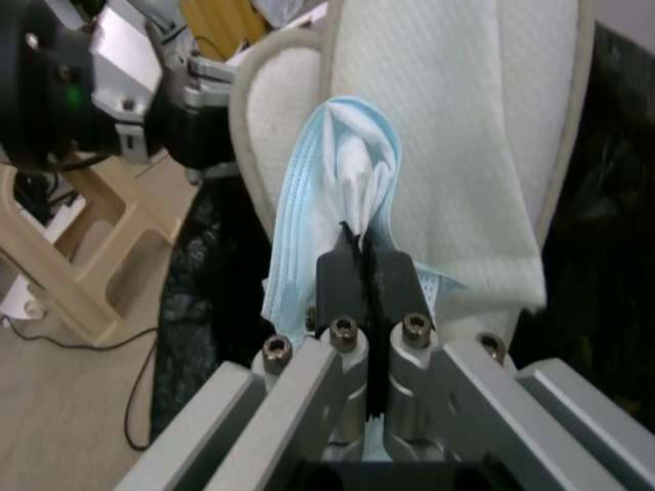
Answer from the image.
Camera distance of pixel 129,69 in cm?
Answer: Close to 17.6cm.
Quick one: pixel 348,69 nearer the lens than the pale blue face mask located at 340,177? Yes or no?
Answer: no
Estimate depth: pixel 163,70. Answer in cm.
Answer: Estimated at 18.5cm.
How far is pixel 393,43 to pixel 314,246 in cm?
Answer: Looks like 7.5cm.
